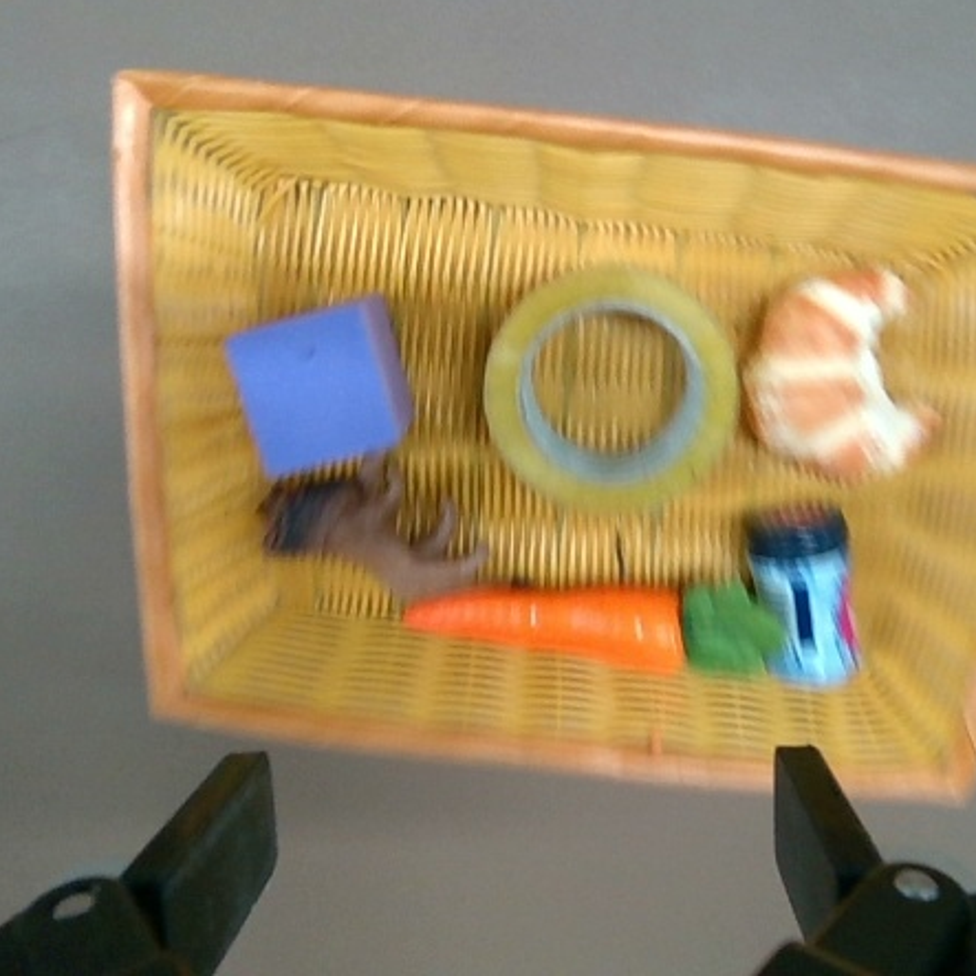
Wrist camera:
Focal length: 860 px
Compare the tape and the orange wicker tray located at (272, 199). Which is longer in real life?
the orange wicker tray
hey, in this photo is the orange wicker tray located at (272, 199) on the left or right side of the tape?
left
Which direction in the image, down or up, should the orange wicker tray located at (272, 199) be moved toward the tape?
down
